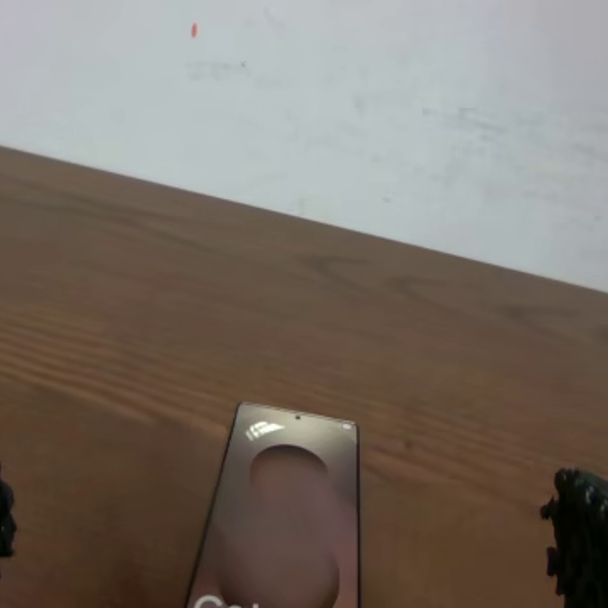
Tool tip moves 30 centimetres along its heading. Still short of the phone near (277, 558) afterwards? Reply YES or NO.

NO.

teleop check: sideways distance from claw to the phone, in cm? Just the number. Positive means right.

-0.6

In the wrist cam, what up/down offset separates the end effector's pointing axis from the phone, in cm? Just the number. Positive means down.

15.1

